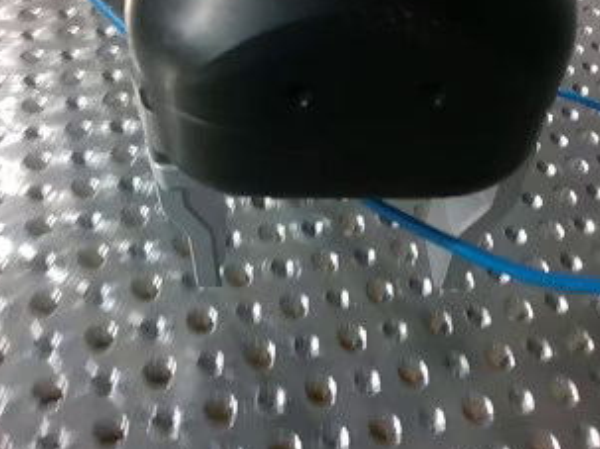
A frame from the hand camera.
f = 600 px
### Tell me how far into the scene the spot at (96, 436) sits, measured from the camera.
15.3 cm

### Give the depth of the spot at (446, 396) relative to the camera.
17.4 cm

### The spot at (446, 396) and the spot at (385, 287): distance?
3.9 cm

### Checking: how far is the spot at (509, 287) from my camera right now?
20.1 cm

